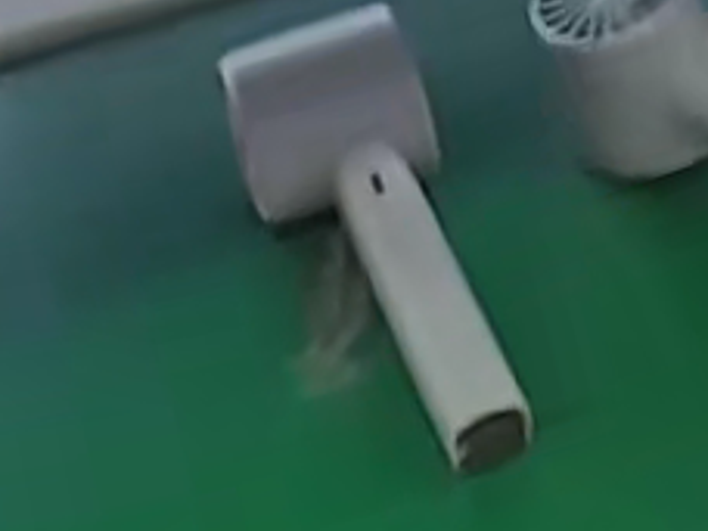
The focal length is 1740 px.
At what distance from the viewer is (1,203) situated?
731 mm

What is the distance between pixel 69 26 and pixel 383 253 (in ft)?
0.622

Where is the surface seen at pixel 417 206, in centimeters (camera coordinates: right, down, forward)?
(1.9, -1.7, 51.4)

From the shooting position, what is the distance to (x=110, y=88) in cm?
74.1

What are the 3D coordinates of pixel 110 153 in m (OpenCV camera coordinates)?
(-0.101, -0.046, 0.741)

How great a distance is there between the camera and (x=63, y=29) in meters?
0.643

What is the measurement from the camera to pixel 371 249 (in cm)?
51.7

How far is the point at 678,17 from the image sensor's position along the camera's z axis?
0.523m

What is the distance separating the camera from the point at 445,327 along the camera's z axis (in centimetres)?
49.4

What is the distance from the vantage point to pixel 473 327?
491 millimetres

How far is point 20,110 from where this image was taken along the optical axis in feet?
2.347

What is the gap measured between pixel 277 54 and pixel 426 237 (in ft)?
0.250

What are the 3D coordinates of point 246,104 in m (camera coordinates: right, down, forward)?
(-0.032, -0.049, 0.533)

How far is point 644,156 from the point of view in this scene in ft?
1.775
